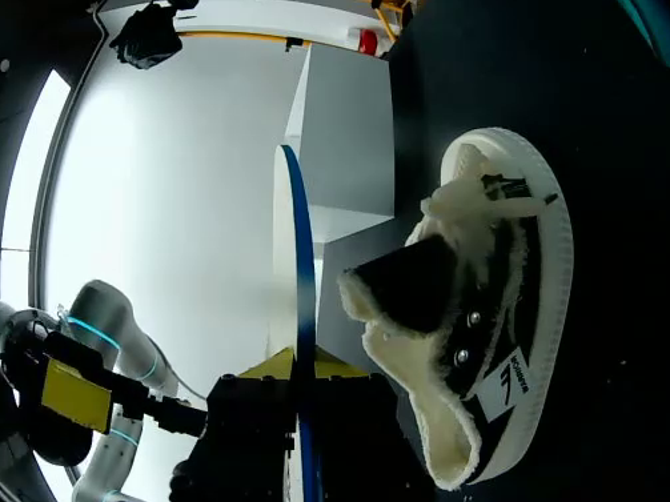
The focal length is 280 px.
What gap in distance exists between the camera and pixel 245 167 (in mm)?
1602

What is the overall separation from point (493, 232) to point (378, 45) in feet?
7.843

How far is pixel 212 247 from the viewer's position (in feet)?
5.008

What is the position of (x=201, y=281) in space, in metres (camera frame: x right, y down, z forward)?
(-0.769, 0.180, 1.500)

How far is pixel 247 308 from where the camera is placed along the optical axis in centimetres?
156.6

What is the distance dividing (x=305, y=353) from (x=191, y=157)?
1.767 m

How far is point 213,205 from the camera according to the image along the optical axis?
153.8 centimetres

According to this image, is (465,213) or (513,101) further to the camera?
(513,101)

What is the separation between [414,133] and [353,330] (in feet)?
1.134

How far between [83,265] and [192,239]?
2.734 ft

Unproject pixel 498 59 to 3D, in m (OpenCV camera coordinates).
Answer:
(0.156, -0.173, 0.180)

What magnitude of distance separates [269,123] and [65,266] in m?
1.723

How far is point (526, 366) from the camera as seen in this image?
121 mm

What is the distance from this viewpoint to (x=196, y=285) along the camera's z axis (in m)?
1.489

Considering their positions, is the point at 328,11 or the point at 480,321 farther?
the point at 328,11

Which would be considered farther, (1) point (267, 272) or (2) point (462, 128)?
(1) point (267, 272)

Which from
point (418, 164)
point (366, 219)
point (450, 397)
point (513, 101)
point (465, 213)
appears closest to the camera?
point (450, 397)

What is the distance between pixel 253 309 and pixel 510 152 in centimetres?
159.9

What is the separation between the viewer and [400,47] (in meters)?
0.370

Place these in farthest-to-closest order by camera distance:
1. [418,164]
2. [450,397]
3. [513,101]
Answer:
1. [418,164]
2. [513,101]
3. [450,397]

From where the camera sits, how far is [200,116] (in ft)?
5.014

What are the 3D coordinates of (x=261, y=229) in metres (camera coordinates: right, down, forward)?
(-0.429, -0.126, 1.614)

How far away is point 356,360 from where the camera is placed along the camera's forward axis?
46.7 centimetres
